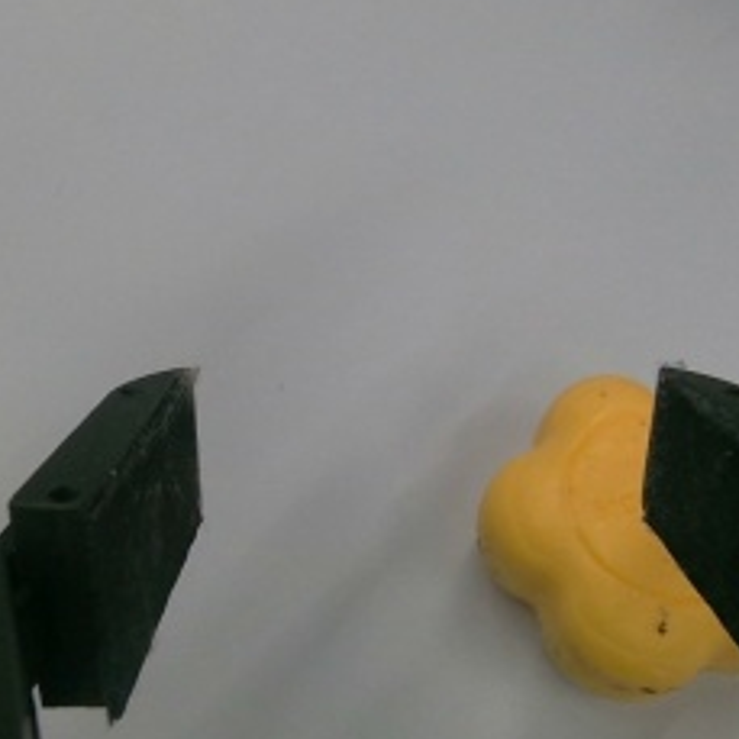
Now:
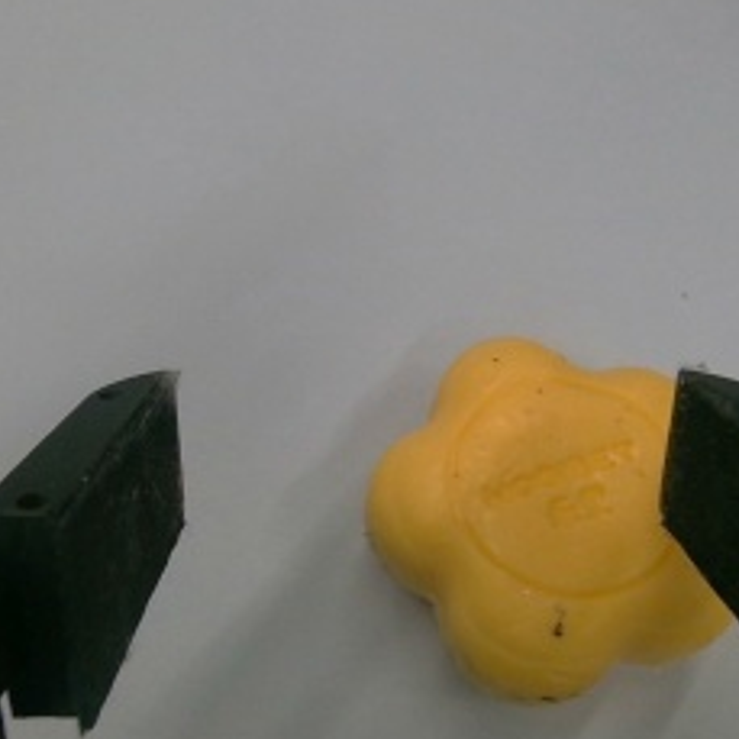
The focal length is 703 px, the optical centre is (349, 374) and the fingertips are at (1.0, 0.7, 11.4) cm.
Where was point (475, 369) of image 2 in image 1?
[582, 402]
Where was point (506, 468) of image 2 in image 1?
[615, 486]
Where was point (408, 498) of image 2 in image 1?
[524, 508]
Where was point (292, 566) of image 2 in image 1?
[400, 566]
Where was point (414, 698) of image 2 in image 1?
[513, 690]
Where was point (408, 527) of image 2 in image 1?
[524, 532]
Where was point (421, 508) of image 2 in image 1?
[537, 517]
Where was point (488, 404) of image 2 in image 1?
[597, 432]
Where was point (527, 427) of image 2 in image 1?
[632, 452]
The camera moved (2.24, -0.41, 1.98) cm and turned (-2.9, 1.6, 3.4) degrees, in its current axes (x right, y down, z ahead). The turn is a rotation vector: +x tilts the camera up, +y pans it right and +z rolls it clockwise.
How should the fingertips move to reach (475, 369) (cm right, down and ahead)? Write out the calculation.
Match in image 1: (582, 402)
Lens distortion: small
Without the rotation = (582, 402) rotated by (2.9, -1.6, -3.4) degrees = (561, 353)
Shift in x = 561 - 475 = 86 px
Pixels from centre = 561 - 349 = 212 px
Depth = (focal length * move right - pixels from centre * move ahead) / shift = (703 * 2.24 - 212 * 1.98) / 86 = (1574.72 - 419.76) / 86 = 1154.96 / 86 = 13.4 cm
Right of the camera = (x - centre x) * depth / focal length = (475 - 349) * 13.4 / 703 = 2.4 cm
Down from the camera = (y - centre y) * depth / focal length = (369 - 374) * 13.4 / 703 = -0.1 cm
From the fingertips = (right, down, depth) - fingertips = (2.4, -0.1, 13.4) - (1.0, 0.7, 11.4) = (1.4, -0.8, 2.0) cm
Between the fingers? no
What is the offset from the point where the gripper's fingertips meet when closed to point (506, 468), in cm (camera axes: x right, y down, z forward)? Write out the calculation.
Match in image 1: (615, 486)
Lens distortion: small
Without the rotation = (615, 486) rotated by (2.9, -1.6, -3.4) degrees = (596, 434)
Shift in x = 596 - 506 = 90 px
Pixels from centre = 596 - 349 = 247 px
Depth = (focal length * move right - pixels from centre * move ahead) / shift = (703 * 2.24 - 247 * 1.98) / 90 = (1574.72 - 489.06) / 90 = 1085.66 / 90 = 12.1 cm
Right of the camera = (x - centre x) * depth / focal length = (506 - 349) * 12.1 / 703 = 2.7 cm
Down from the camera = (y - centre y) * depth / focal length = (468 - 374) * 12.1 / 703 = 1.6 cm
From the fingertips = (right, down, depth) - fingertips = (2.7, 1.6, 12.1) - (1.0, 0.7, 11.4) = (1.7, 0.9, 0.7) cm
Between the fingers? maybe
